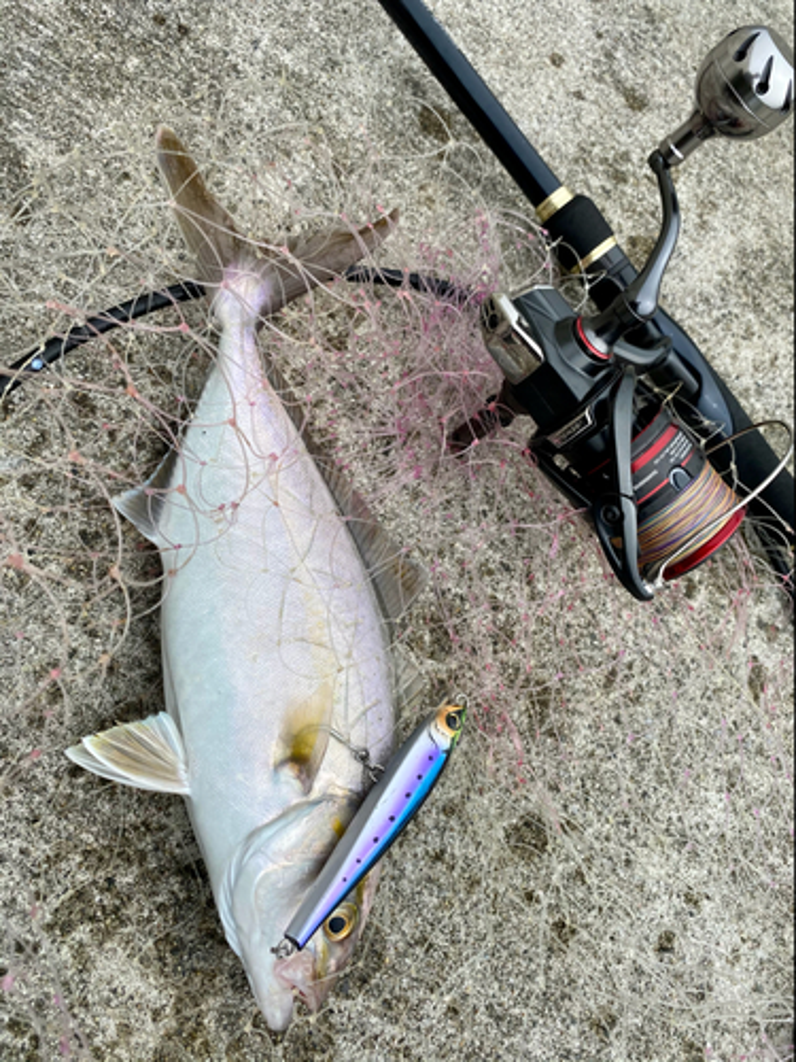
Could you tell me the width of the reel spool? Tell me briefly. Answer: For the reel spool, the width is 2.2in.
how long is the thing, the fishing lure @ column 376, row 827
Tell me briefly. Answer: End to end, the fishing lure @ column 376, row 827 spans about 4.6in.
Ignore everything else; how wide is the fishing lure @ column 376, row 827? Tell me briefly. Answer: Width-wise, the fishing lure @ column 376, row 827 comes in at 0.7in.
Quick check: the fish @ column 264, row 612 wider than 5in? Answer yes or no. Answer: No.
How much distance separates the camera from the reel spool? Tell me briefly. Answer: The reel spool sits 16.5in from the camera.
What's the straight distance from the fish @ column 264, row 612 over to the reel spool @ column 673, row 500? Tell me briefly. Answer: From the fish @ column 264, row 612 to the reel spool @ column 673, row 500 it is 6.9in.
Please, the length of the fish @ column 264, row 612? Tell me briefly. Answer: Measured end to end, the fish @ column 264, row 612 is approximately 14.0in.
